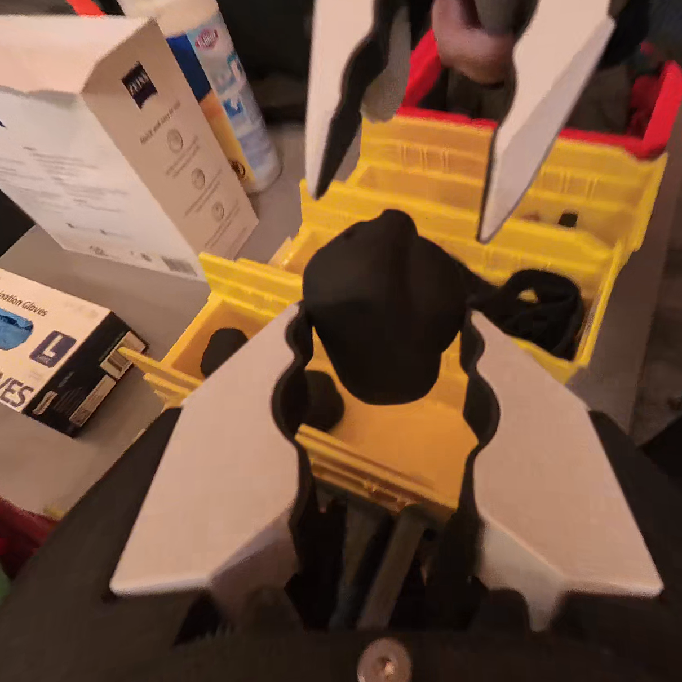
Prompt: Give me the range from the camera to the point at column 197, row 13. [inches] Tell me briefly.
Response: About 17.8 inches.

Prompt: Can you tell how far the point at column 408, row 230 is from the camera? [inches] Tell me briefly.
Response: The depth is 5.0 inches.

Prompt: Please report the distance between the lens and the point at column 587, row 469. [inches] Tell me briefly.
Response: It's roughly 2.9 inches from the lens.

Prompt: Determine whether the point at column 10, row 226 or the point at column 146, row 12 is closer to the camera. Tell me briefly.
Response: The point at column 146, row 12 is nearer the lens.

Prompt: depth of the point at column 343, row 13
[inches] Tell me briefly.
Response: It's roughly 5.5 inches from the lens.

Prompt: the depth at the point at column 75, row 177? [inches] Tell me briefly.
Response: Approximately 17.8 inches.

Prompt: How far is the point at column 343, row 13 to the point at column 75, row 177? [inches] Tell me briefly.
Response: Looks like 15.6 inches.

